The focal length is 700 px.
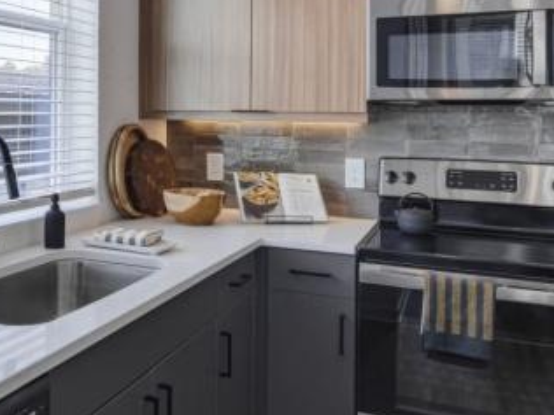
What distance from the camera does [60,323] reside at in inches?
57.0

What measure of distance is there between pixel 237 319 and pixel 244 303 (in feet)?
0.27

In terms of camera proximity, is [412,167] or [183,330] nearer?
[183,330]

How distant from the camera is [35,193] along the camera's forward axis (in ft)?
7.74

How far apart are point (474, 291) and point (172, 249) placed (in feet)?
3.05

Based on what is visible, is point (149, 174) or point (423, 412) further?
point (149, 174)

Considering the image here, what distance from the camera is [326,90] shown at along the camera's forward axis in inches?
108

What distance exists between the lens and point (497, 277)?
7.51 ft

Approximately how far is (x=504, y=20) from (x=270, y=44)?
0.83 meters

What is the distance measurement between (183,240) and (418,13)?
45.9 inches

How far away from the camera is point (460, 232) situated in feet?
9.24

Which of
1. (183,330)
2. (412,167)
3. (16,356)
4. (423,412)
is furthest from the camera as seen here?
(412,167)

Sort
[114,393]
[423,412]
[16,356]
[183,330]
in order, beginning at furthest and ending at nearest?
[423,412], [183,330], [114,393], [16,356]

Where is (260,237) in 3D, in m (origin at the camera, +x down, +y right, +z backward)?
(0.10, -0.07, -2.53)

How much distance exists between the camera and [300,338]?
2501mm

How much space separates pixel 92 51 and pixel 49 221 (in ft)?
2.59

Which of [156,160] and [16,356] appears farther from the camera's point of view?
[156,160]

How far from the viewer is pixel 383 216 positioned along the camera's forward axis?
9.51 feet

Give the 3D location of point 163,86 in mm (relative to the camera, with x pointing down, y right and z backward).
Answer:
(-523, -493, -2955)

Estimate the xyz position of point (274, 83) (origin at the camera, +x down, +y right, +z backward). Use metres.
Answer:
(-0.50, -0.02, -2.81)

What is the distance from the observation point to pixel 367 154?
2983mm

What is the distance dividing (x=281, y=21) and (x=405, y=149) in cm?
71

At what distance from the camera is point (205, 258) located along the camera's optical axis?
2.13 m
